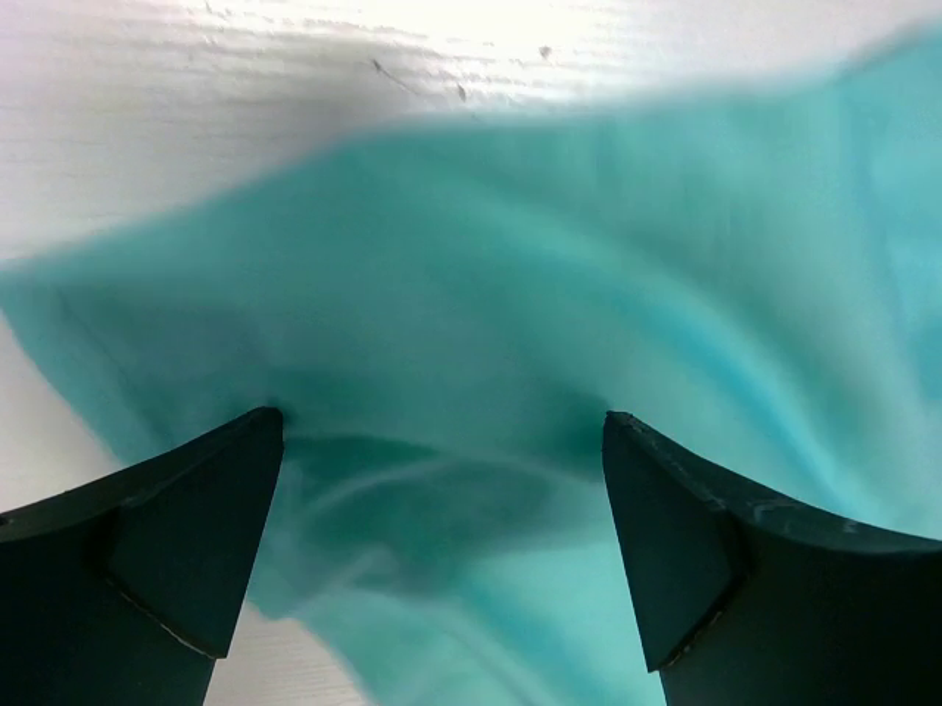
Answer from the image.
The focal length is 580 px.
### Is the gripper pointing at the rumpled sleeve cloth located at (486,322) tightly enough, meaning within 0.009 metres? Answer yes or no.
No.

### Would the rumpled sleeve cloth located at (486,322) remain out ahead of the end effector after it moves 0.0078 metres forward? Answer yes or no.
Yes.

